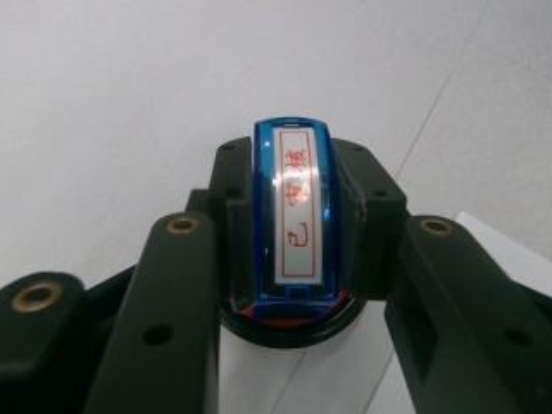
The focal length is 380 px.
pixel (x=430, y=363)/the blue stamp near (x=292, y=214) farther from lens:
blue stamp near (x=292, y=214)
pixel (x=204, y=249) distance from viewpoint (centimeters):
7.2
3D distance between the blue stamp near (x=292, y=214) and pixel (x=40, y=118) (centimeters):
13.6
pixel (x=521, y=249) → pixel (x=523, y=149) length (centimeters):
5.0
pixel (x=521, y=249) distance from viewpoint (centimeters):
15.7
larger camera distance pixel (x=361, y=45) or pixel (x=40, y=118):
pixel (x=361, y=45)
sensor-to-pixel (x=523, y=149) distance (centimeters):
17.6
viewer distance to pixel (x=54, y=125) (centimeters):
16.3
